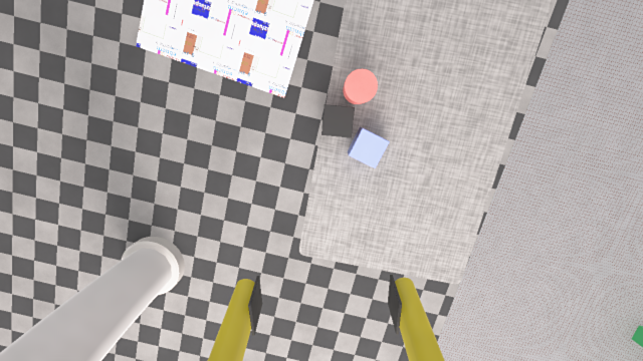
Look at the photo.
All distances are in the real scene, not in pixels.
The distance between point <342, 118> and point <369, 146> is 0.050 meters.
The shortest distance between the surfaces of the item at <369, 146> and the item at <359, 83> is 0.030 meters.
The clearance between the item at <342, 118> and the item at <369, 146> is 0.007 meters.
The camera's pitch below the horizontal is 77 deg.
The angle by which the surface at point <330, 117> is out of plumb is 90 deg.
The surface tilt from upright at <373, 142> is 90 deg.
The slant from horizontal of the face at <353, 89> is 1 deg.
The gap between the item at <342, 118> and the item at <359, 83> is 0.005 meters.
